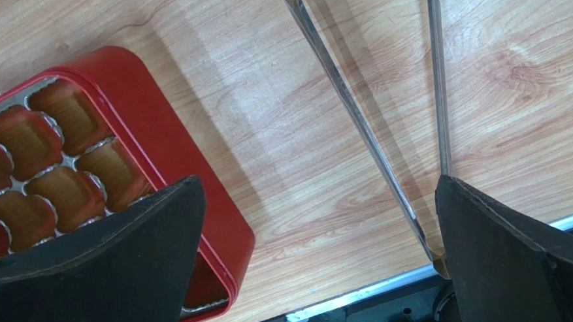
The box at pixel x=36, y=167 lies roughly 21 centimeters from the fingertips.
